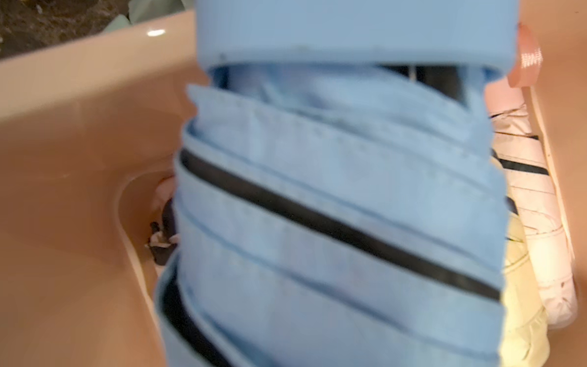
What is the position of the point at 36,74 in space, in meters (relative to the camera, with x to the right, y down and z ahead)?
(-0.055, -0.022, 0.083)

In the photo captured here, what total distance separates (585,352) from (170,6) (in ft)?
1.00

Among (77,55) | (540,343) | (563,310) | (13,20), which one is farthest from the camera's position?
(13,20)

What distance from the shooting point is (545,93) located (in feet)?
0.62

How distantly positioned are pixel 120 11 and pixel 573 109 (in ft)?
0.92

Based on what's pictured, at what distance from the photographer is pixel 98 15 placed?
0.23 m

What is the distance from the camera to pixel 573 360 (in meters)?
0.17

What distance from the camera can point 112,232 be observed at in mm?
179

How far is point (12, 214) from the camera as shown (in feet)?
0.39

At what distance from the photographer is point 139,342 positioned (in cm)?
17.1

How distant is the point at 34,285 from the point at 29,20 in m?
0.17

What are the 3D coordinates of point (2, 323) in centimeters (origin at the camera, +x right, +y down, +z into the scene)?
(-8.3, 3.8, 10.9)

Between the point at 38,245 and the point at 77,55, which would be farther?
the point at 38,245

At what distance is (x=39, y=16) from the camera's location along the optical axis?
224 mm

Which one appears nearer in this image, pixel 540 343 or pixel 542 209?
pixel 540 343

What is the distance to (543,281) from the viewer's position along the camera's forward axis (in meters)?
0.17

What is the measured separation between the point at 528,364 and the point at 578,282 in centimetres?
9.4

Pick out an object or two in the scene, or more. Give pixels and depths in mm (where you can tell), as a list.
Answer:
- light blue folded umbrella [342,234]
- box [9,260]: 117 mm
